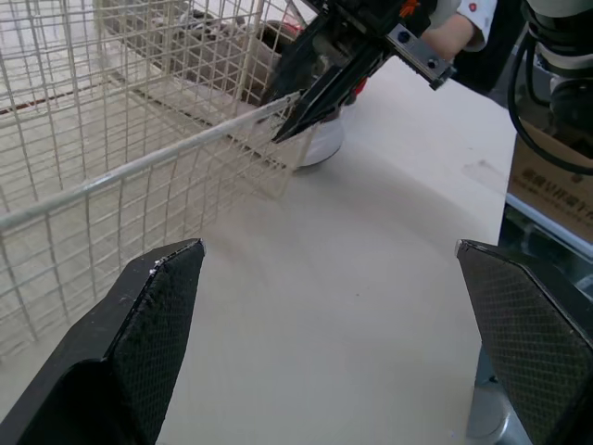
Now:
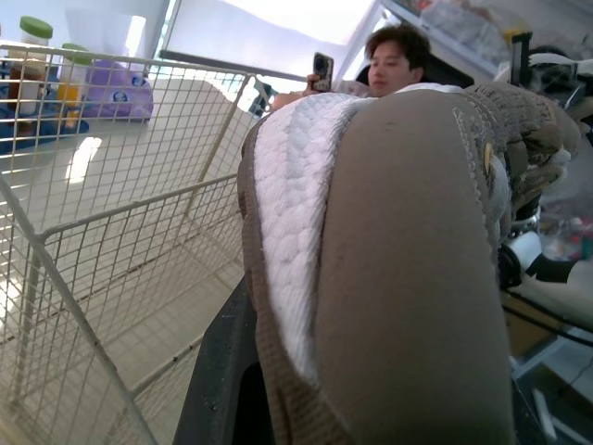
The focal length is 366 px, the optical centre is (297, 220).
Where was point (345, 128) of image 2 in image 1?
moved
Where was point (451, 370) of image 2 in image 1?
on the gripper
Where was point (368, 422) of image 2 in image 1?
on the gripper
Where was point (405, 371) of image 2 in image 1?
on the gripper
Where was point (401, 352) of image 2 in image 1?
on the gripper
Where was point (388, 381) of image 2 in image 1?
on the gripper
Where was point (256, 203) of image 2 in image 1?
moved
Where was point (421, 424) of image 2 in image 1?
on the gripper
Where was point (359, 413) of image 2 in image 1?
on the gripper
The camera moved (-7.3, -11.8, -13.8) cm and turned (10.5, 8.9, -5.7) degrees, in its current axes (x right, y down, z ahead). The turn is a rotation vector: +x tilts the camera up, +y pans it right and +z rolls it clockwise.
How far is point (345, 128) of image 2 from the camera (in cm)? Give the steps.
In image 1: it moved, so can't triangulate
Depth by eye ≈ 7.2 cm
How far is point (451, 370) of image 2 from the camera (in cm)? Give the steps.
In image 1: it moves with the camera, so can't triangulate
Depth by eye ≈ 5.5 cm
